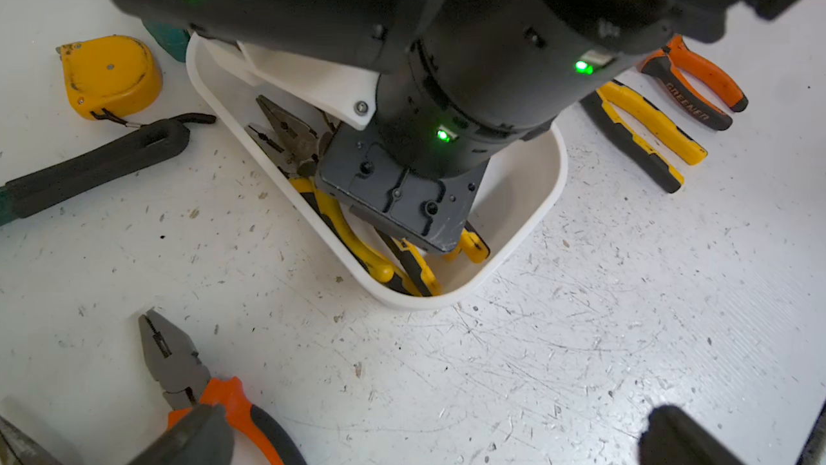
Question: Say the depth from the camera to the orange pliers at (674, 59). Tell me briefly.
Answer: It's roughly 40.9 cm from the lens.

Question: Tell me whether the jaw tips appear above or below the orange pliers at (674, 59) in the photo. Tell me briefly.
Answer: The jaw tips appear below the orange pliers at (674, 59) in the photo.

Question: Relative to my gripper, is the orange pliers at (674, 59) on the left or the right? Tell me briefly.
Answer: Right, I think.

